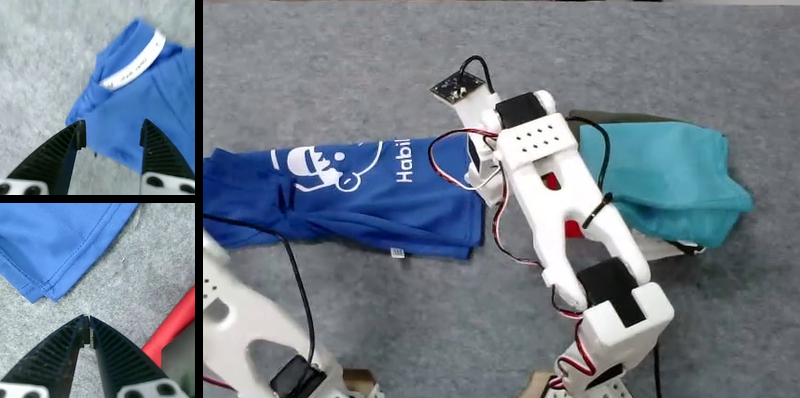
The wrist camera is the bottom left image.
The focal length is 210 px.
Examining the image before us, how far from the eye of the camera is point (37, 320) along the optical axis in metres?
0.20

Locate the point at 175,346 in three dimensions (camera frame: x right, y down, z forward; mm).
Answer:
(56, 33, 152)

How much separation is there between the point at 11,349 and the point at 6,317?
1.46 inches

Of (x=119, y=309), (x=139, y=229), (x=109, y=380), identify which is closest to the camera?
(x=109, y=380)

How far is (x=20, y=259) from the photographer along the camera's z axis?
0.570ft

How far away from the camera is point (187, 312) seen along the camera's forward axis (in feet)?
0.56

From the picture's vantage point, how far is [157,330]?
187 mm

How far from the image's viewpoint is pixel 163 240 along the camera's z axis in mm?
162

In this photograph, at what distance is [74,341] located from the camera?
111 mm

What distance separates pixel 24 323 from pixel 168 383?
157mm

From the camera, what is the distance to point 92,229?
0.527ft

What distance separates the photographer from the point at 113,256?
170mm

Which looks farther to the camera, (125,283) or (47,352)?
(125,283)

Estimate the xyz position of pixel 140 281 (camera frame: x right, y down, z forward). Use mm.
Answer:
(37, -16, 178)

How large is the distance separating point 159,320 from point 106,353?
107 millimetres

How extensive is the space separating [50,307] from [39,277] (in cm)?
3.1

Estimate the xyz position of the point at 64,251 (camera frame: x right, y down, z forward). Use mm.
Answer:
(-27, -40, 169)

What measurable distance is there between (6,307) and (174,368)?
0.15 meters

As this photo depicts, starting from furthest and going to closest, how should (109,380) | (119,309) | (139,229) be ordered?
(119,309) > (139,229) > (109,380)

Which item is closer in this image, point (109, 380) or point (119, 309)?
point (109, 380)

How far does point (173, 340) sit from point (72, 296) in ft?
0.30

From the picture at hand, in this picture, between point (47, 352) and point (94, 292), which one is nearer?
point (47, 352)

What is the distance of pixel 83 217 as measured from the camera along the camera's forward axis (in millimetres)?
158
